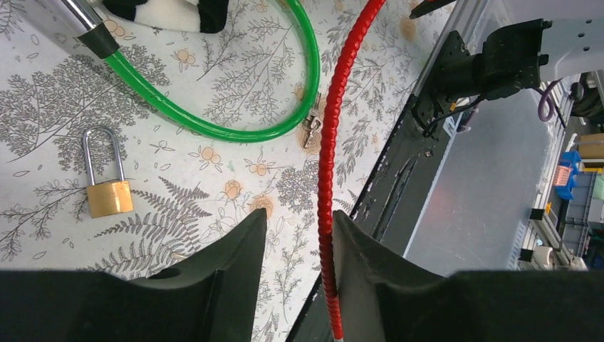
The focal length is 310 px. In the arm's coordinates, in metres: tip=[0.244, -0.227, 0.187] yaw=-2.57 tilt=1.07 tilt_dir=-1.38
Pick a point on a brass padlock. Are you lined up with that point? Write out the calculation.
Brass padlock: pixel (110, 196)
Going straight down, the gripper lands at: (196, 204)
Offset right in the image ≈ -0.073 m
Offset up in the image ≈ 0.007 m
Image right, in the arm's axes = (cos(yaw), sin(yaw)) = (cos(-2.57), sin(-2.57)) = (-0.841, -0.541)
Image up, in the arm's axes = (-sin(yaw), cos(yaw)) = (0.541, -0.841)
Move = offset right · image right + offset up · image up = -0.073 · (-0.841, -0.541) + 0.007 · (0.541, -0.841) = (0.065, 0.034) m
Goal = tip + move = (0.244, -0.227) + (0.065, 0.034) = (0.309, -0.193) m
Distance to move = √(0.065² + 0.034²) = 0.073 m
Lined up (within 0.02 m)? 0.073 ≥ 0.02, so no
